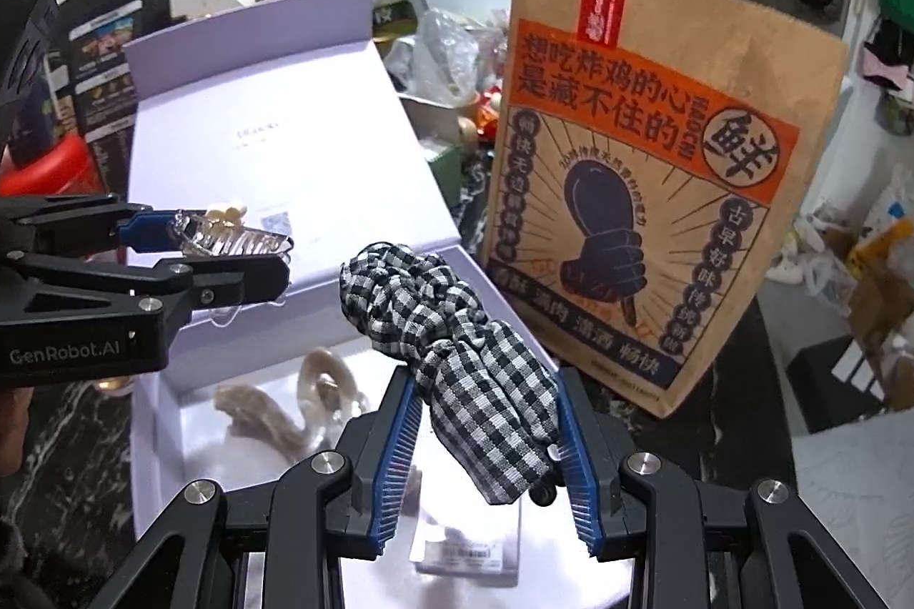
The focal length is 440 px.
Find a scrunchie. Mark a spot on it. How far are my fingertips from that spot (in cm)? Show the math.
Where the fingertips would meet: at (490, 383), depth ≈ 12.9 cm
Scrunchie: at (466, 317), depth ≈ 11.8 cm
Ahead = object depth - fingertip depth = 11.8 - 12.9 = -1.1 cm
Right of the fingertips ≈ -0.7 cm
Down from the fingertips ≈ -2.2 cm
Straight-line distance = √(ahead² + right² + down²) = √((-1.1)² + (-0.7)² + (-2.2)²) = 2.6 cm
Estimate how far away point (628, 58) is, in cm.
16.8
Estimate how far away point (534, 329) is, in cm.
28.8
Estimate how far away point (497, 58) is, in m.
0.54
